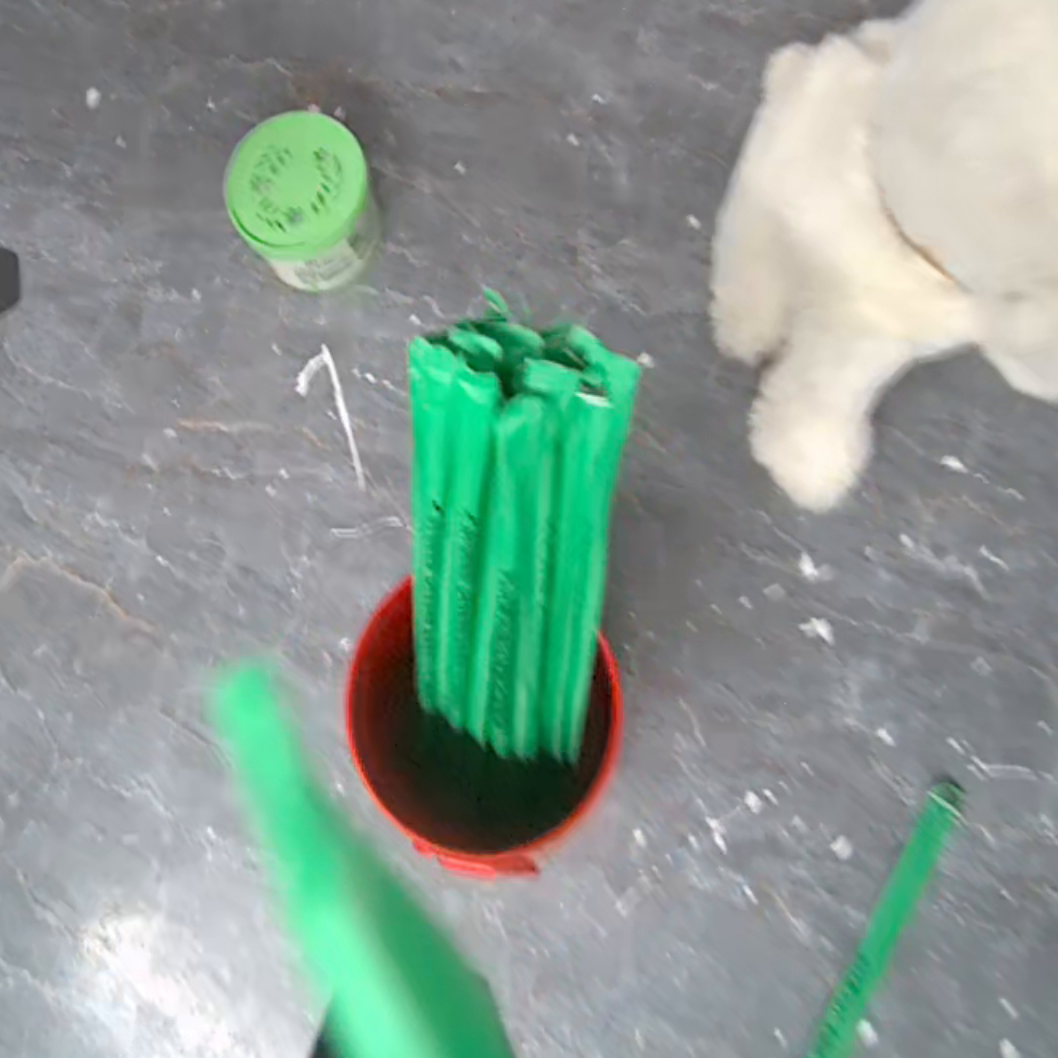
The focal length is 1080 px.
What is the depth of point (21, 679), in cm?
50.8
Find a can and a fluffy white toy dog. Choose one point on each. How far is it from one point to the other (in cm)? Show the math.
Can: pixel (296, 170), depth ≈ 50.0 cm
Fluffy white toy dog: pixel (1001, 156), depth ≈ 30.0 cm
Offset in the image plane ≈ 22.4 cm
Depth offset = 50.0 - 30.0 = 20.0 cm
Distance = sqrt(offset in the image plane^2 + depth offset^2) = sqrt(22.4^2 + 20.0^2) = 30.0 cm
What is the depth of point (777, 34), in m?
0.532
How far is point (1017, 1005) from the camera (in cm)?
40.7
